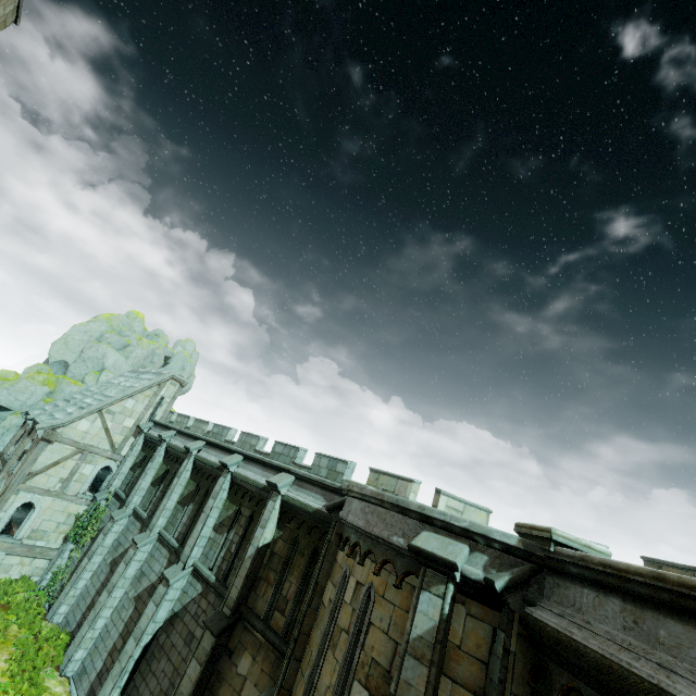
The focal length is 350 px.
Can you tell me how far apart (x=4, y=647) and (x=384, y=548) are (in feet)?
57.6

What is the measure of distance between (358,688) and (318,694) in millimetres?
1182

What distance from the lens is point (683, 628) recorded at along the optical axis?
129 inches

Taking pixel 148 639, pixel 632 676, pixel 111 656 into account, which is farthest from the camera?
pixel 111 656

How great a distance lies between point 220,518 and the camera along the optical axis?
14500 millimetres

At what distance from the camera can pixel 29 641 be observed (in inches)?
557

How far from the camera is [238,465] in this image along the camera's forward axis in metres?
15.4

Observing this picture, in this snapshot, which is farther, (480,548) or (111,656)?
(111,656)

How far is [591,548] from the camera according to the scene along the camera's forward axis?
5.02 metres

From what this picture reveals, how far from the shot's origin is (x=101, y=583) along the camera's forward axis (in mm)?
16531

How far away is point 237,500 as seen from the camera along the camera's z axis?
14398mm

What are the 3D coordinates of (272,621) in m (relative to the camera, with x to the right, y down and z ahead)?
(-2.32, 8.38, 10.66)

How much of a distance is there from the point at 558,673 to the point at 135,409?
2496cm

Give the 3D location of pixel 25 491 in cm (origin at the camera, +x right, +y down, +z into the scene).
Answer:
(-1758, 779, 1897)

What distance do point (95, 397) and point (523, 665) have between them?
27.7 meters

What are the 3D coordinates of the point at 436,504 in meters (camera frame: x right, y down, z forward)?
(3.51, 6.17, 13.77)

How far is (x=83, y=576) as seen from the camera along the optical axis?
17156 millimetres

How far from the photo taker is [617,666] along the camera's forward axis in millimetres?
3512

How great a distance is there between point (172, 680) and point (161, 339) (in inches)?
1756

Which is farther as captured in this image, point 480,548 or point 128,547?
point 128,547

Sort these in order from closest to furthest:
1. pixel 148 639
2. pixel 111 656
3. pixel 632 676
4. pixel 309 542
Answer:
pixel 632 676 < pixel 309 542 < pixel 148 639 < pixel 111 656

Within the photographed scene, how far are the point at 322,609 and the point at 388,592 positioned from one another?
256cm

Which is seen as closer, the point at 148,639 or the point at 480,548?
the point at 480,548
